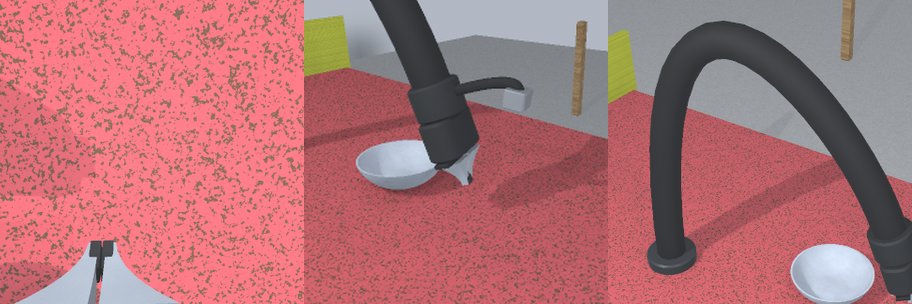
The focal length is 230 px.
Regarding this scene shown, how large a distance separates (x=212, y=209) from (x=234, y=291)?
0.07 meters

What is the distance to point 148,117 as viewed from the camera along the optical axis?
154 mm

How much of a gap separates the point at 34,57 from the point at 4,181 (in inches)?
3.40

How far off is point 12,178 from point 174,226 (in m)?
0.12

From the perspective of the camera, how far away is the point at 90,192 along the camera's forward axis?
158 mm

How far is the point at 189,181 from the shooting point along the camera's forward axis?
16.5 centimetres

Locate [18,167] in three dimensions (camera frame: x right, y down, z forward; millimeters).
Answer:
(-93, 11, 149)

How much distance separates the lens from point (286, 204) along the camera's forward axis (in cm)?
17.6

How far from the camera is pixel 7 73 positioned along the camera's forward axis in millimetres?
139

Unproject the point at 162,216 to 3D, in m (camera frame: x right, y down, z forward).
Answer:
(0.007, 0.047, 0.167)

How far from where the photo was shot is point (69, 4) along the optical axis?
0.14 meters

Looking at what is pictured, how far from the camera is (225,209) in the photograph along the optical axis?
6.75 inches

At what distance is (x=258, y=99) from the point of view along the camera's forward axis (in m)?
0.16

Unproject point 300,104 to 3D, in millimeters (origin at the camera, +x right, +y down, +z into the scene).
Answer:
(101, -33, 165)

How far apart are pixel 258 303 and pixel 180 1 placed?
0.750 feet

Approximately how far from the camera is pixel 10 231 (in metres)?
0.16
